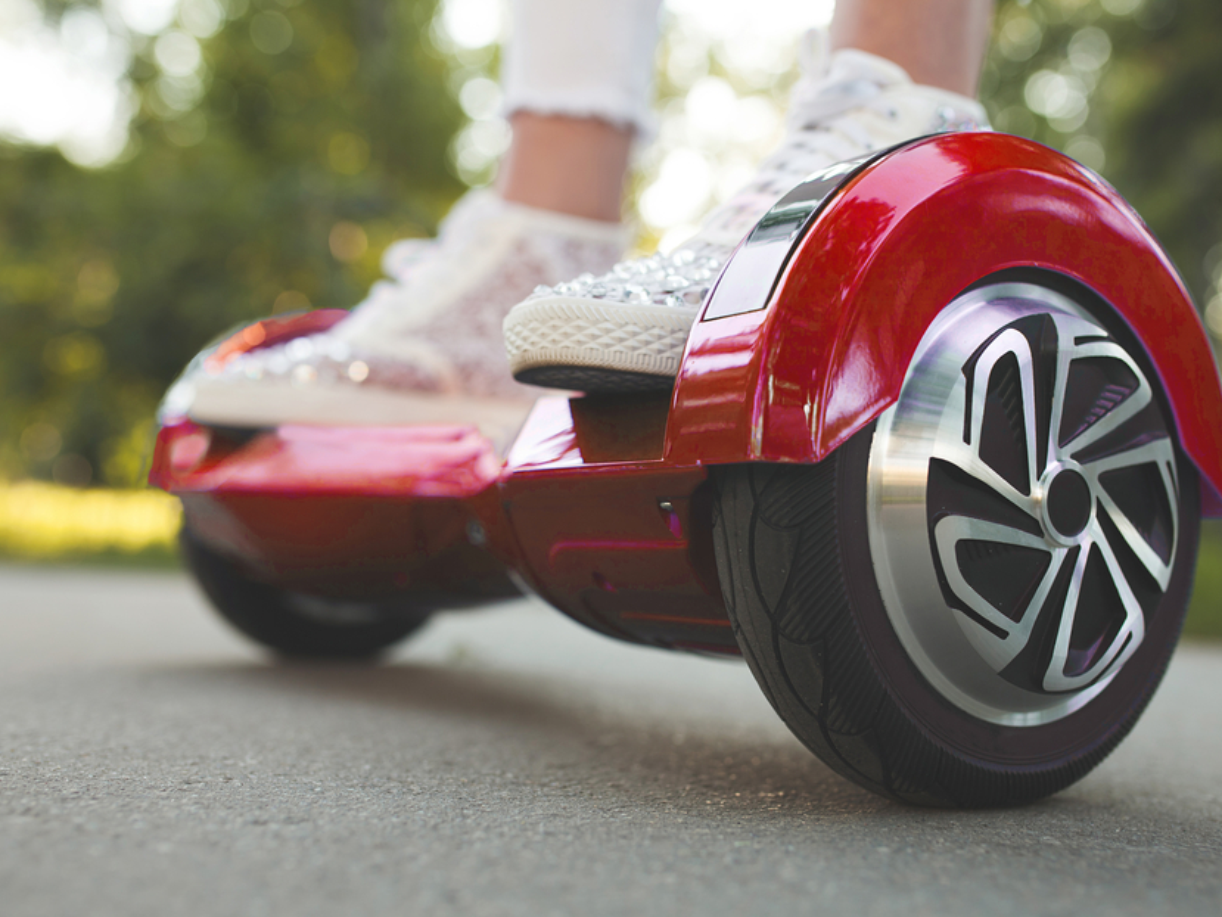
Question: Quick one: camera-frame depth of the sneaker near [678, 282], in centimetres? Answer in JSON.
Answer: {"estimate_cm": 62.9}

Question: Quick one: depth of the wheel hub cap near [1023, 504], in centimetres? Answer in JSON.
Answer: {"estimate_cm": 59.3}

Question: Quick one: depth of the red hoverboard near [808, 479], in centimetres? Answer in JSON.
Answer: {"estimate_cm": 56.1}

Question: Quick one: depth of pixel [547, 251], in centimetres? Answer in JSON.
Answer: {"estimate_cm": 86.8}

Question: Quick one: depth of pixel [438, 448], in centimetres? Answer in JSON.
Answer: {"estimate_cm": 80.6}

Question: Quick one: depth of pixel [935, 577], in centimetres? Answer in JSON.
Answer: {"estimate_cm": 58.0}

